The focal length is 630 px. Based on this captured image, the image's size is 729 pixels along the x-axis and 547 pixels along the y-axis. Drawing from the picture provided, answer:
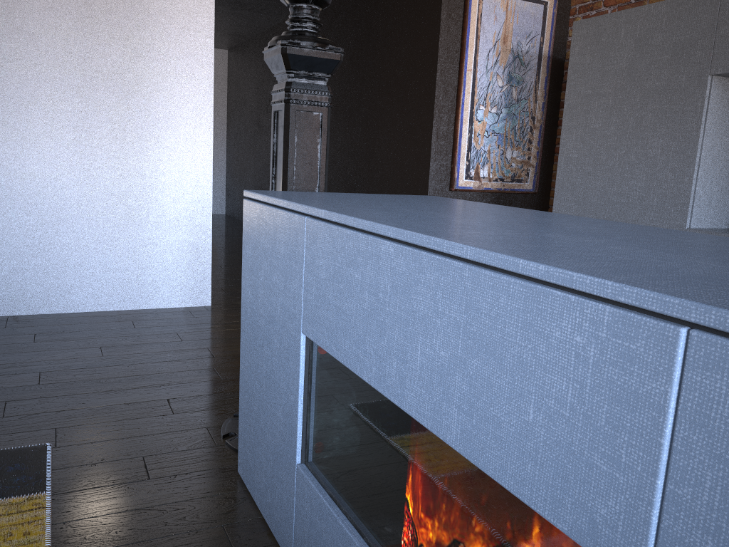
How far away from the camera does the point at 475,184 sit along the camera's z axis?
4.53 metres

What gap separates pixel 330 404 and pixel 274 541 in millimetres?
528

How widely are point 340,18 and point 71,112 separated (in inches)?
119

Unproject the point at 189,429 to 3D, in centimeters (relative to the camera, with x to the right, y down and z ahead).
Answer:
(-60, 52, 216)

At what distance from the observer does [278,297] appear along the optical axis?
1.47 meters

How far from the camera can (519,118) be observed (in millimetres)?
4588

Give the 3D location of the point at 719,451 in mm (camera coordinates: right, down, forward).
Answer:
(280, 138, 498)

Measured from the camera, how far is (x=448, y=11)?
4.24 metres

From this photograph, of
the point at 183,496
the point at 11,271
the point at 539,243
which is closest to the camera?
the point at 539,243

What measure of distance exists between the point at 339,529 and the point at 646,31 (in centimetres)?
309

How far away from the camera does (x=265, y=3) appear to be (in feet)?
20.7

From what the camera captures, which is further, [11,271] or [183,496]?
[11,271]

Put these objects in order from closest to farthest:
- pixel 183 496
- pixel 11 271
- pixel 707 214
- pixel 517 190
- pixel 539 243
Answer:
pixel 539 243 → pixel 183 496 → pixel 707 214 → pixel 11 271 → pixel 517 190

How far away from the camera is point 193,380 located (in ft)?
8.60

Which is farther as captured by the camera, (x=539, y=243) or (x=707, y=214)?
(x=707, y=214)

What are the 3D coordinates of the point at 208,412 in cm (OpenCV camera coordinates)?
(-57, 49, 231)

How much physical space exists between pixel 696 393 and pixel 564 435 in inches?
6.3

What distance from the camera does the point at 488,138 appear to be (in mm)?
4507

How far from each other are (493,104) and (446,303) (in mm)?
3928

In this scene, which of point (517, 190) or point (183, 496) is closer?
point (183, 496)

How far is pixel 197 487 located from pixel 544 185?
3835 millimetres

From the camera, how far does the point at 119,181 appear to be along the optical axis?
3546 mm

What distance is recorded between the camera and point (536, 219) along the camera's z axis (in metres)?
1.28
